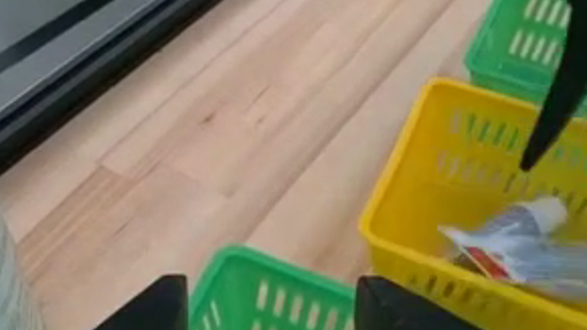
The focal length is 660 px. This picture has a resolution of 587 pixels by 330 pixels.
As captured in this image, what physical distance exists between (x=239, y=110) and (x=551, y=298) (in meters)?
0.193

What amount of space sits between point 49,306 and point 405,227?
0.173 m

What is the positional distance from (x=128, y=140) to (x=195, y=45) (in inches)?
3.76

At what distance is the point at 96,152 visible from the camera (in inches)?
13.90

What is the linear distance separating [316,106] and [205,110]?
66 mm

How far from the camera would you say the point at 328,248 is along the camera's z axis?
1.062 ft

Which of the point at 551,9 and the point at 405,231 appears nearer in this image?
the point at 405,231

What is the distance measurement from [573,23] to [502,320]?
0.375 ft

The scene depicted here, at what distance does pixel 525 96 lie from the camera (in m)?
0.342

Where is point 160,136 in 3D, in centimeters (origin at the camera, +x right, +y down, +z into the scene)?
(-7.6, -1.6, 36.7)

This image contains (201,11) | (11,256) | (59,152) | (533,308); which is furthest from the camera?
(201,11)

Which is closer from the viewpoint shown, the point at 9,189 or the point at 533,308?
the point at 533,308

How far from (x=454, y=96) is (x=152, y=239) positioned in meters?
0.162

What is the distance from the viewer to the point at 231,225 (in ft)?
1.074

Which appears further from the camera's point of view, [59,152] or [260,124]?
[260,124]

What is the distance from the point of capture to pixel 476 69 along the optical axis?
346 mm

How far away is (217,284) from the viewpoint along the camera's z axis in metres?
0.241

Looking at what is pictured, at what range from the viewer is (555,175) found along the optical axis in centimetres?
33.5

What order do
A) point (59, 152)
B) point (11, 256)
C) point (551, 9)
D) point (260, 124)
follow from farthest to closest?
point (551, 9) → point (260, 124) → point (59, 152) → point (11, 256)

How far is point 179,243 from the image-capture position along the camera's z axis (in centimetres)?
31.6

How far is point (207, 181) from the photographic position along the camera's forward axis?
34.7 cm

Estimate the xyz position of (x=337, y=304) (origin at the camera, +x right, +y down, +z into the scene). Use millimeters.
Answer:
(15, 51, 242)

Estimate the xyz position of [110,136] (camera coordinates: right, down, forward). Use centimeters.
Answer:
(-10.4, -1.6, 36.3)
